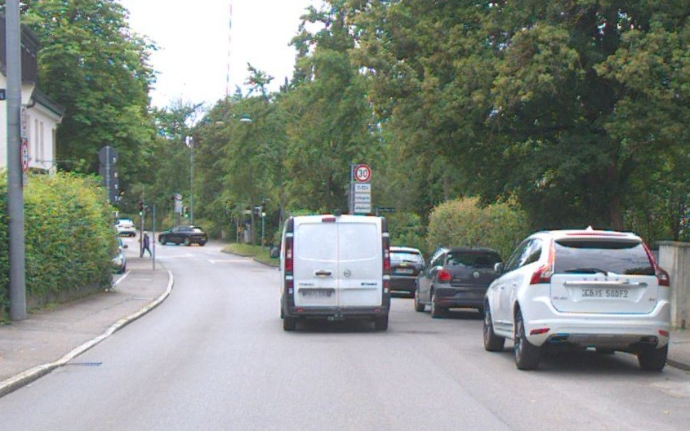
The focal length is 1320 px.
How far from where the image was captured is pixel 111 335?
22922mm

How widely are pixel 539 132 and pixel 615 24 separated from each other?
2895 millimetres

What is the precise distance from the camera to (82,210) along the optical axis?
108ft

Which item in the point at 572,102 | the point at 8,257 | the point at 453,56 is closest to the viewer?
the point at 8,257

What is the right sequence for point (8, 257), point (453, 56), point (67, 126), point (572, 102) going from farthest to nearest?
1. point (67, 126)
2. point (572, 102)
3. point (453, 56)
4. point (8, 257)

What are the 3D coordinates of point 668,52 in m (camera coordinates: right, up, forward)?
(6.17, 2.96, 25.07)

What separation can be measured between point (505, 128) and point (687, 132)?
13.2ft

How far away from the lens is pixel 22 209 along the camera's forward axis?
24.4m

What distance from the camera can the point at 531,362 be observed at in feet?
53.0

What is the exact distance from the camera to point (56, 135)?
61712 millimetres

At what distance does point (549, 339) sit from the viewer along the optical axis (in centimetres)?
1634

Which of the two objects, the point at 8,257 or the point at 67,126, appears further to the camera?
the point at 67,126

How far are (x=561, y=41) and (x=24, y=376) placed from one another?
13.7 metres

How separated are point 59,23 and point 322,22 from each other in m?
14.3

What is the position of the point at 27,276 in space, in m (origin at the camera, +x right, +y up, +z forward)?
(-5.86, -1.07, 24.47)

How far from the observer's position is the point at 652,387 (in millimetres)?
14012

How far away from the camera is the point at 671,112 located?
26.4 m

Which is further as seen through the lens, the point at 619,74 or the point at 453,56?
the point at 453,56

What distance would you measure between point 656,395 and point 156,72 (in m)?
53.8

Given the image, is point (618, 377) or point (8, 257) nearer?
point (618, 377)

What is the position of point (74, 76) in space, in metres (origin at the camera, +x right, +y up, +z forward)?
(-11.81, 5.78, 58.09)

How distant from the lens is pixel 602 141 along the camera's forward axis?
27.7 metres

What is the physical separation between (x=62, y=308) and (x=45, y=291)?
690mm
